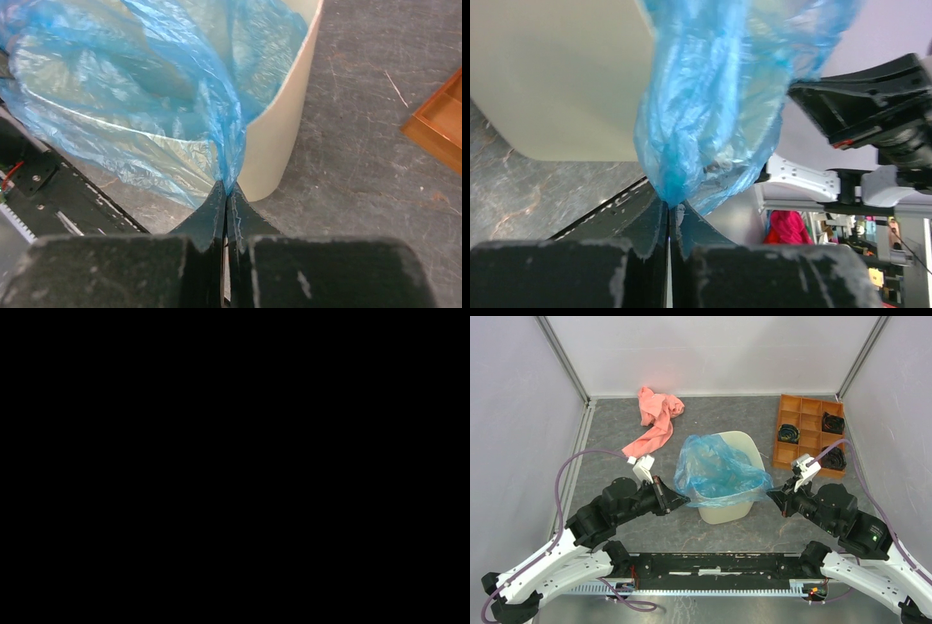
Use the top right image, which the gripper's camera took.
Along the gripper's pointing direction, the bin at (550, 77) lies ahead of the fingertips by 7.2 cm.
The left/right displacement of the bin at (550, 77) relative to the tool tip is 7.7 cm to the left.
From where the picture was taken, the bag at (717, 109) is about 12.7 cm away.
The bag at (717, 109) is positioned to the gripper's right.
